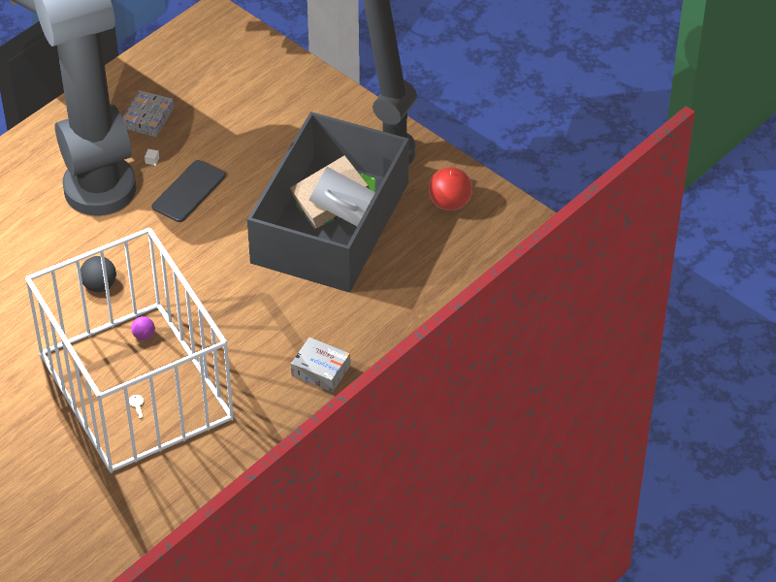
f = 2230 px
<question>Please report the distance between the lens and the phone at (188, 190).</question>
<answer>4.25m.</answer>
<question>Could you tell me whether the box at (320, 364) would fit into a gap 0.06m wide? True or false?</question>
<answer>False.</answer>
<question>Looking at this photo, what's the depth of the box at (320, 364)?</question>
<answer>3.93m.</answer>
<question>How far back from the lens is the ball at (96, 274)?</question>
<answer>4.04m.</answer>
